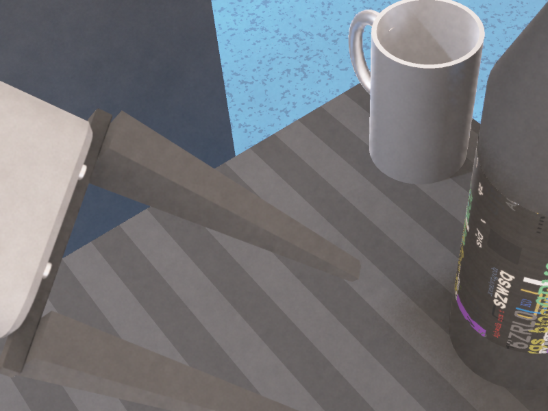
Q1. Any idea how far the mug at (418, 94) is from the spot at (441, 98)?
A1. 0.6 inches

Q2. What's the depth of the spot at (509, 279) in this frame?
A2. Somewhere near 15.7 inches.

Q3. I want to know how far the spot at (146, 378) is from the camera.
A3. Around 10.3 inches.

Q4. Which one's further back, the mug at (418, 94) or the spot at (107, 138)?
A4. Looks like the mug at (418, 94).

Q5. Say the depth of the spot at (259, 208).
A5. About 12.0 inches.

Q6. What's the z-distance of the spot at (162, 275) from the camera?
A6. Roughly 21.1 inches.

